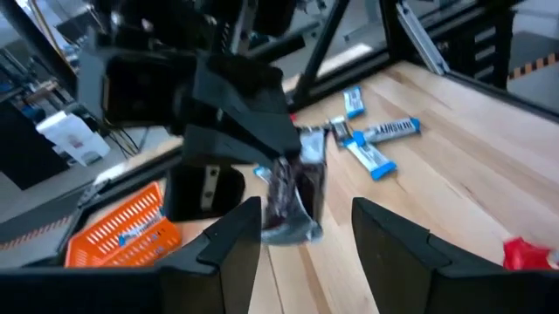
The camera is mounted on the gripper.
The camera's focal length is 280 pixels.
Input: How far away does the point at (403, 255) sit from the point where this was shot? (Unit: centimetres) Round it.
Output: 7 cm.
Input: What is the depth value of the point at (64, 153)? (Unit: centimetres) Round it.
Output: 356 cm.
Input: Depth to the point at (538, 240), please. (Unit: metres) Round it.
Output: 0.24 m.
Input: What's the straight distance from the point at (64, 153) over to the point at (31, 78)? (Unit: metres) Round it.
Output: 1.32 m.
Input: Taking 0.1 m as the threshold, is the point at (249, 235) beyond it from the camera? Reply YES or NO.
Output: NO.
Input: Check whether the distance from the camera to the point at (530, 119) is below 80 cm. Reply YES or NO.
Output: YES.
